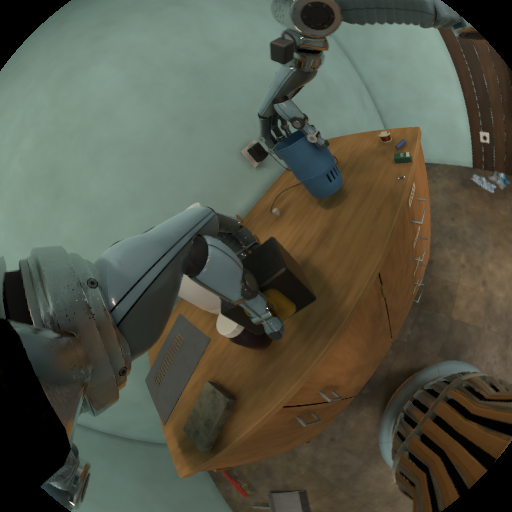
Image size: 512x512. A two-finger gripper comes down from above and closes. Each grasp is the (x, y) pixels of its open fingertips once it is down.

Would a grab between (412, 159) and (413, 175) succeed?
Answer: No

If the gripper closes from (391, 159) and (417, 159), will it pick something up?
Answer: Yes

